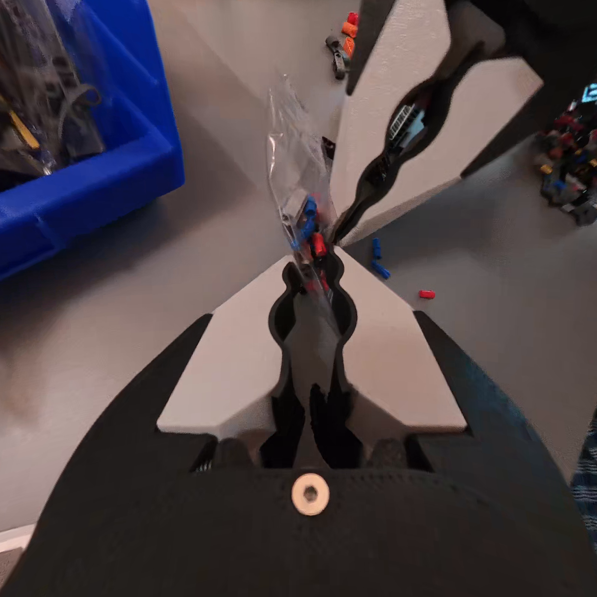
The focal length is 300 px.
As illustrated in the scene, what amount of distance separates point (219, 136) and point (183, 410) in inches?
7.98

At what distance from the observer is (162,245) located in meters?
0.18

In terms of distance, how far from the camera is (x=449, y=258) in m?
0.22

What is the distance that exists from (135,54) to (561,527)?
0.18m

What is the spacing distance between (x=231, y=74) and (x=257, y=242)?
0.487ft

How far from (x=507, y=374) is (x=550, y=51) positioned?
182mm

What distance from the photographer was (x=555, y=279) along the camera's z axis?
0.794 feet

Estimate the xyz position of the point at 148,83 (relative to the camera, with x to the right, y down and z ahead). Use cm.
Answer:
(-6.0, -8.7, 12.0)

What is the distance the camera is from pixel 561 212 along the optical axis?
0.27m

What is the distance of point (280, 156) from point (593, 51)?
11.8 centimetres

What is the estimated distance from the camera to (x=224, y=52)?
238mm

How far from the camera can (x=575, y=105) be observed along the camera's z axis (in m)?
0.30

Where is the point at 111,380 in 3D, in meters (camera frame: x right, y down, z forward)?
(-0.090, 0.038, 0.153)

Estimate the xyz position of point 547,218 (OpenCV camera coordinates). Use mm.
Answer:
(231, -76, 265)

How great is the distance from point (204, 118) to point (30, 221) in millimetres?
141

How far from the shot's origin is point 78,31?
11.4cm

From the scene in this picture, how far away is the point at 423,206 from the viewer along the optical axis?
235 mm

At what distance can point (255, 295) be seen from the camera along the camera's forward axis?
103mm

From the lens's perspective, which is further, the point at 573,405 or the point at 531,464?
the point at 573,405
